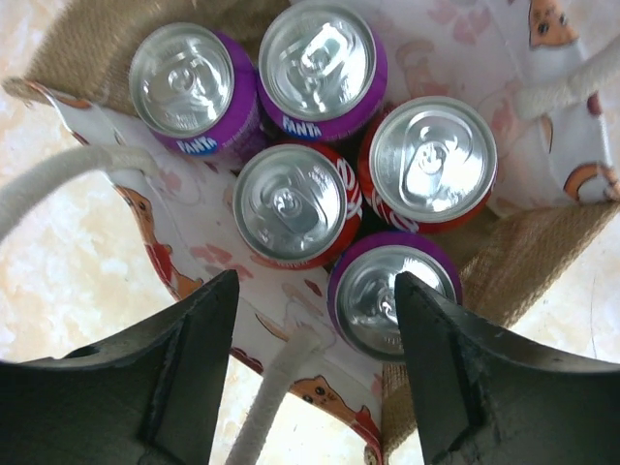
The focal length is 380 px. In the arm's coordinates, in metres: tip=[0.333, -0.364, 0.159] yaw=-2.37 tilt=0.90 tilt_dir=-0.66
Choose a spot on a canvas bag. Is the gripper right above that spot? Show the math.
Canvas bag: pixel (87, 55)
Spot straight below the gripper: (329, 274)
Gap right in the picture ≈ -0.098 m
Gap up in the picture ≈ 0.096 m
Picture right, in the arm's axes = (cos(yaw), sin(yaw)) = (cos(-2.37), sin(-2.37)) = (-0.717, -0.697)
Picture up, in the arm's axes = (-sin(yaw), cos(yaw)) = (0.697, -0.717)
Move = gap right · picture right + gap up · picture up = -0.098 · (-0.717, -0.697) + 0.096 · (0.697, -0.717) = (0.137, -0.001) m
Target = tip + move = (0.333, -0.364) + (0.137, -0.001) = (0.470, -0.365) m
Length of the move = √(0.137² + (-0.001)²) = 0.137 m
Lined up (within 0.02 m)? 0.137 ≥ 0.02, so no
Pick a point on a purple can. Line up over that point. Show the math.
Purple can: pixel (322, 57)
Spot straight below the gripper: (329, 274)
Gap right in the picture ≈ -0.001 m
Gap up in the picture ≈ 0.098 m
Picture right, in the arm's axes = (cos(yaw), sin(yaw)) = (cos(-2.37), sin(-2.37)) = (-0.717, -0.697)
Picture up, in the arm's axes = (-sin(yaw), cos(yaw)) = (0.697, -0.717)
Move = gap right · picture right + gap up · picture up = -0.001 · (-0.717, -0.697) + 0.098 · (0.697, -0.717) = (0.069, -0.070) m
Target = tip + move = (0.333, -0.364) + (0.069, -0.070) = (0.402, -0.434) m
Length of the move = √(0.069² + (-0.070)²) = 0.098 m
Lined up before moving (within 0.02 m)? 0.098 ≥ 0.02, so no
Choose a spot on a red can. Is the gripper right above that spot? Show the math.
Red can: pixel (297, 196)
Spot straight below the gripper: (329, 274)
Gap right in the picture ≈ -0.013 m
Gap up in the picture ≈ 0.036 m
Picture right, in the arm's axes = (cos(yaw), sin(yaw)) = (cos(-2.37), sin(-2.37)) = (-0.717, -0.697)
Picture up, in the arm's axes = (-sin(yaw), cos(yaw)) = (0.697, -0.717)
Move = gap right · picture right + gap up · picture up = -0.013 · (-0.717, -0.697) + 0.036 · (0.697, -0.717) = (0.034, -0.017) m
Target = tip + move = (0.333, -0.364) + (0.034, -0.017) = (0.367, -0.381) m
Length of the move = √(0.034² + (-0.017)²) = 0.038 m
Lined up (within 0.02 m)? 0.038 ≥ 0.02, so no
